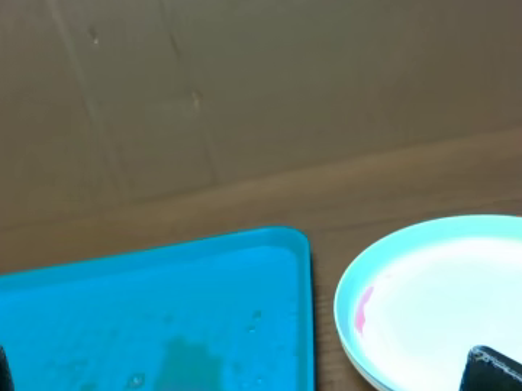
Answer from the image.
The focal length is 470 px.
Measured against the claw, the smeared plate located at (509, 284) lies right.
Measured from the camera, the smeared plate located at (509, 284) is 328 mm away.
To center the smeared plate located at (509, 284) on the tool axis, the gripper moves 193 mm to the right and 121 mm down.
